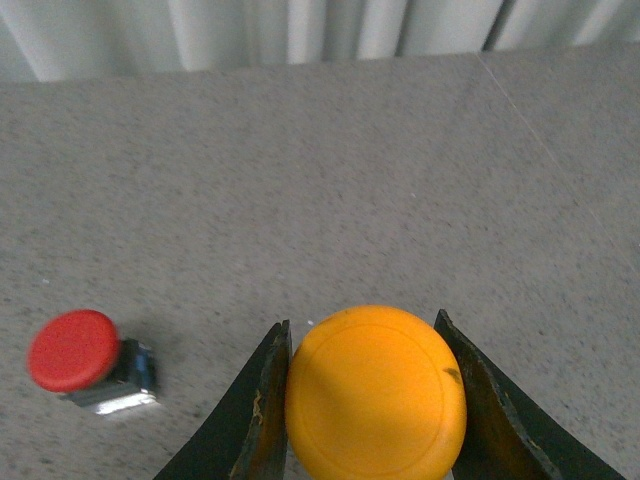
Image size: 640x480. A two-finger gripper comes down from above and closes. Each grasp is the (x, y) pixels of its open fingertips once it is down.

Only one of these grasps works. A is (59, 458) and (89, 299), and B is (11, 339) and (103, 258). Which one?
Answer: A

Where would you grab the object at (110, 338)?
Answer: [[42, 420], [141, 322]]

